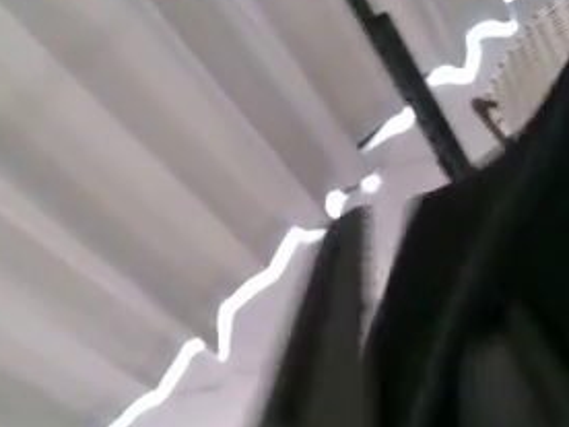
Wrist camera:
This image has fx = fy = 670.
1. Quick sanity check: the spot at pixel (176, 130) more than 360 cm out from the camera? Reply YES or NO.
NO.
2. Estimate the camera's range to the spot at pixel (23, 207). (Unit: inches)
That's 53.9 in.
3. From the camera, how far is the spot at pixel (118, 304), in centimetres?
Maybe 155.5 cm.
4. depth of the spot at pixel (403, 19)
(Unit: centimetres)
Depth: 173.2 cm.
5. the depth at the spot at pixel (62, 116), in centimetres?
About 135.6 cm.
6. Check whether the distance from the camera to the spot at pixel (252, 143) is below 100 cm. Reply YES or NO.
NO.
